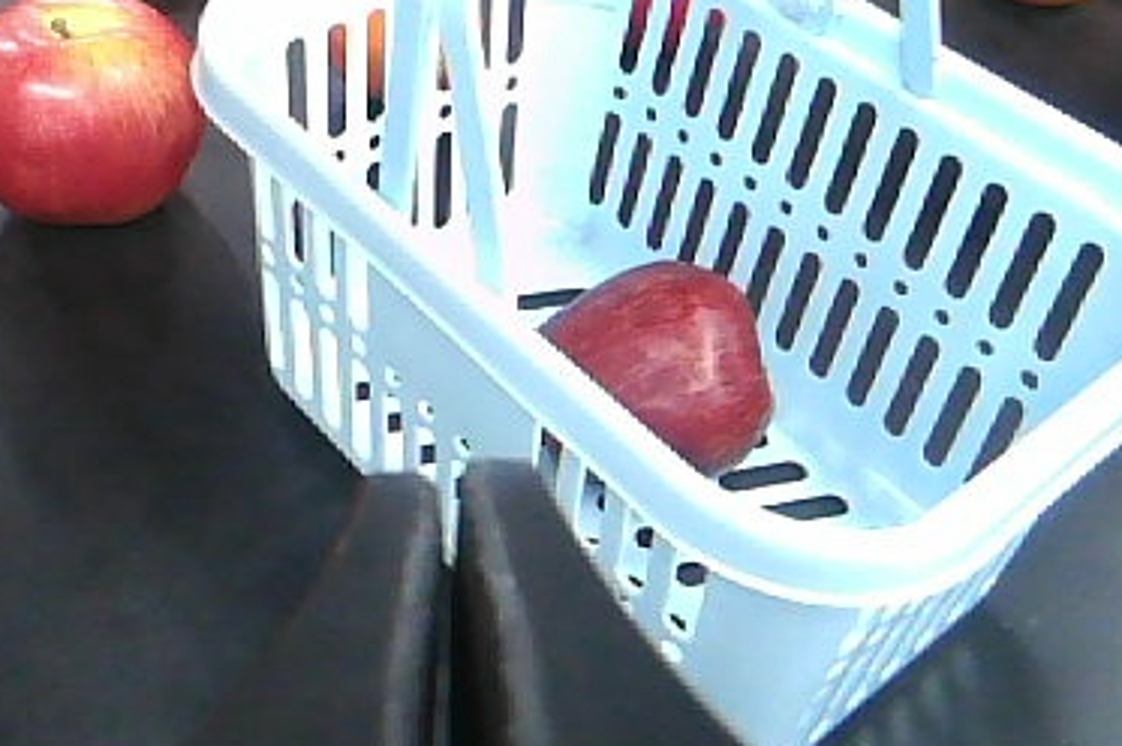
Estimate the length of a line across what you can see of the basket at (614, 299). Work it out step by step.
Real span ≈ 22.9 cm
Edges: (362, 471), (963, 61)
Span in the image = √((963 - 362)² + (471 - 61)²) = 728 px
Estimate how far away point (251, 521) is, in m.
0.49
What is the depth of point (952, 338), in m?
0.48
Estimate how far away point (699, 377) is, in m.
0.46
